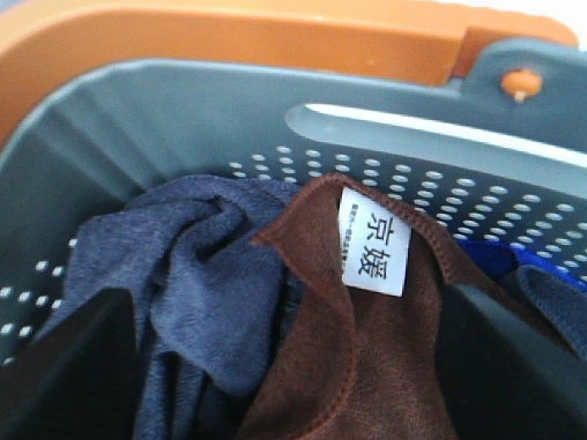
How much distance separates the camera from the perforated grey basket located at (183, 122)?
18.3 centimeters
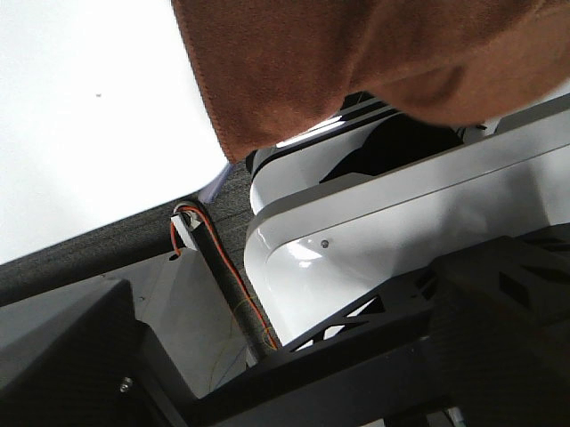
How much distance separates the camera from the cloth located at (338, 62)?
23.4 centimeters
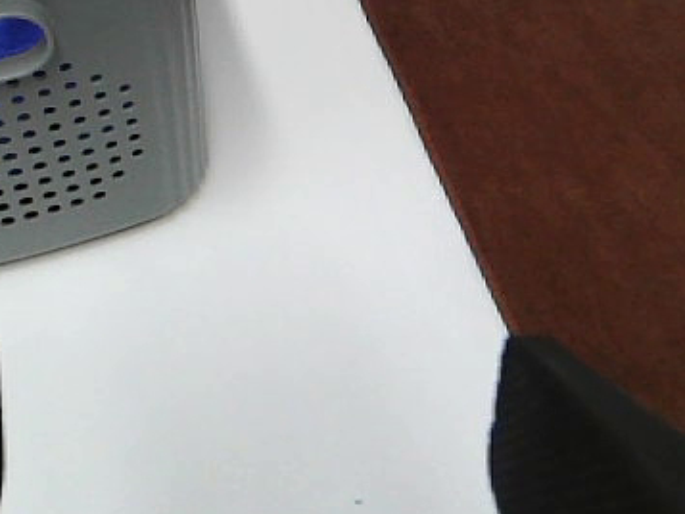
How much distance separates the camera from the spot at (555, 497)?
10.8 centimeters
